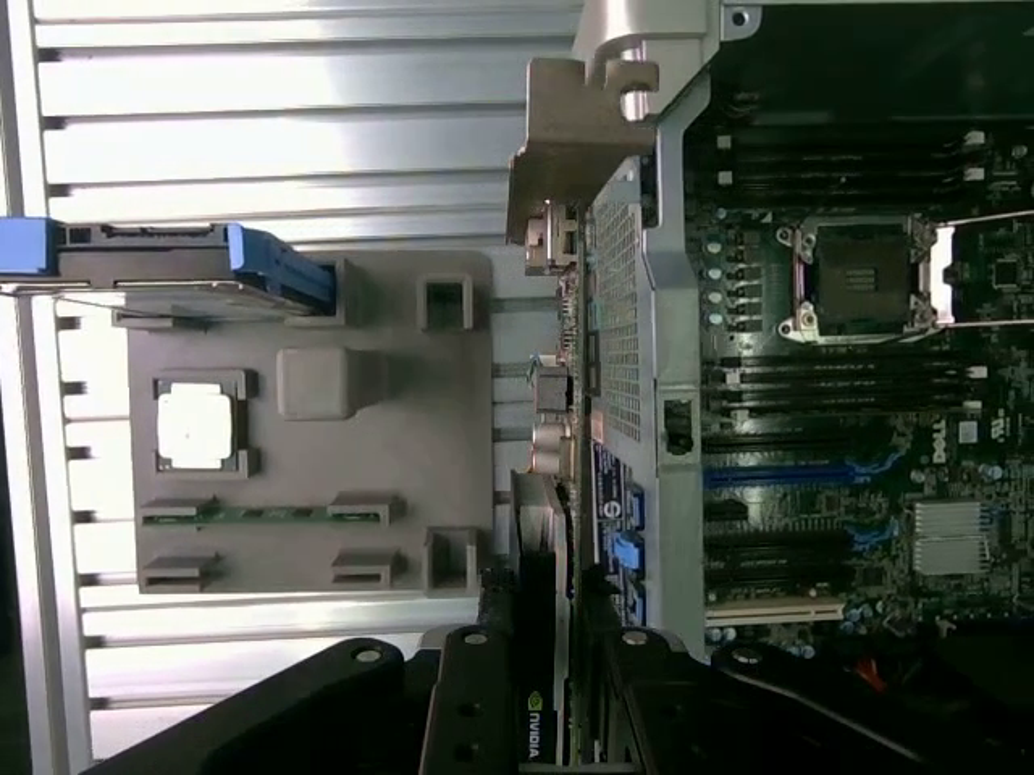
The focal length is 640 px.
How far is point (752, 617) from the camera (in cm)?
37.8
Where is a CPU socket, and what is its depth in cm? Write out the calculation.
Position in the image: (863, 278)
Opposite edges: (794, 281), (933, 279)
Apparent size = √((933 - 794)² + (281 - 279)²) = 139 px
True size ≈ 8.3 cm
Distance = focal length · true size / apparent size = 640 · 8.3 / 139 = 38.2 cm
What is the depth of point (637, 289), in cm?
24.8
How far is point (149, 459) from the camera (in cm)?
38.0
